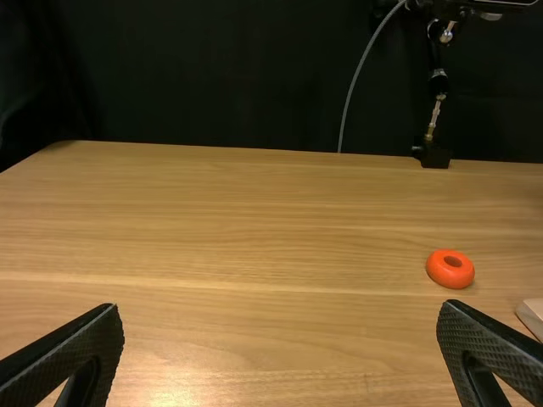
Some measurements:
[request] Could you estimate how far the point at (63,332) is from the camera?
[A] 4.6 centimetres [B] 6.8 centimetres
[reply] [B]
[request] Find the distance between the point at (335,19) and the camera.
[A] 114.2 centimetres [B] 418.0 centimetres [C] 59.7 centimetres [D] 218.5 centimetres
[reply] [C]
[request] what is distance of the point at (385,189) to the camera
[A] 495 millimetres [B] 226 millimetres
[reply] [A]
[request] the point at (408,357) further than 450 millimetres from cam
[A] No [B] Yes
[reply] [A]
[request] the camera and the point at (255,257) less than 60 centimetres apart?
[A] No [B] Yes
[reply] [B]
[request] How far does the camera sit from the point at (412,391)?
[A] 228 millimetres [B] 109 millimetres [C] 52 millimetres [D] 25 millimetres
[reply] [A]
